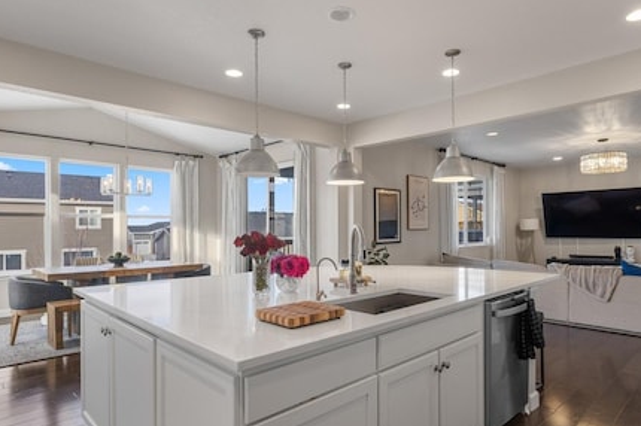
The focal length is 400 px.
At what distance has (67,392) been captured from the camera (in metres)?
3.16

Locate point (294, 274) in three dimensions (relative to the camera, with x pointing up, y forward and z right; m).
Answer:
(-0.33, 2.14, -0.13)

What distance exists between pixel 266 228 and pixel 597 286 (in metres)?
5.12

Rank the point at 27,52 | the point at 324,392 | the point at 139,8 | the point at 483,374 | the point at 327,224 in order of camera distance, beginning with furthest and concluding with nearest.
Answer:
the point at 327,224 → the point at 27,52 → the point at 139,8 → the point at 483,374 → the point at 324,392

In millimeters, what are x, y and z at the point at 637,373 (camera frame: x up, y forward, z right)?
(-1345, 3198, 2653)

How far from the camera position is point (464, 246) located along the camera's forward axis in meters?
7.60

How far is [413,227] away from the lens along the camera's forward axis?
6374 millimetres

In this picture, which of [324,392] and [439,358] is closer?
[324,392]

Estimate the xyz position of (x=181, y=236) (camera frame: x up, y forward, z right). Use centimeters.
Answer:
(-46, 776, -262)

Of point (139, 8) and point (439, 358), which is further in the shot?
point (139, 8)

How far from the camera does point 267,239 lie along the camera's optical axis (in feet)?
7.21

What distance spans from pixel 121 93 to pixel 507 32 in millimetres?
3187

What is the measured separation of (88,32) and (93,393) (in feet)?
7.94

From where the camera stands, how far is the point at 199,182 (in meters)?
7.99

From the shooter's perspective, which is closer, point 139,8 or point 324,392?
point 324,392

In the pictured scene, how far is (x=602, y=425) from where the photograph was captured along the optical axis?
7.89ft

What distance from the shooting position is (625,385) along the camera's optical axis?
9.77ft

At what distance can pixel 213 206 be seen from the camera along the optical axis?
824 centimetres

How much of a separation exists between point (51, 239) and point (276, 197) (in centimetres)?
348

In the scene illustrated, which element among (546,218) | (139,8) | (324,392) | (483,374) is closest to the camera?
(324,392)

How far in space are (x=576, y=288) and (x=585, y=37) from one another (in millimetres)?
3014

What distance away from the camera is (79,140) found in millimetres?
6614

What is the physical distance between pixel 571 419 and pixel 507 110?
2715 millimetres
